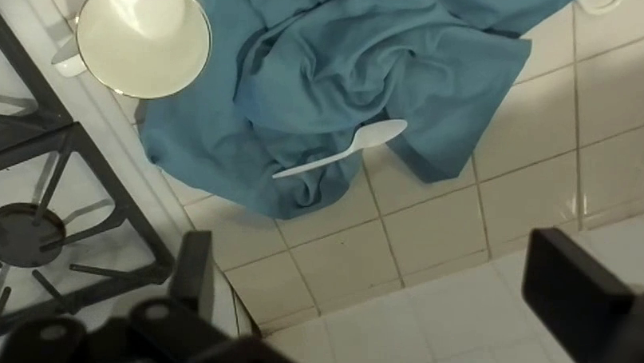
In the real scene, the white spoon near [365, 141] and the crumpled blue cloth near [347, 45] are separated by 0.11 m, point to point.
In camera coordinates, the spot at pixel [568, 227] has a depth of 0.75 m.
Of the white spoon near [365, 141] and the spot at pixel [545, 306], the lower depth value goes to the spot at pixel [545, 306].
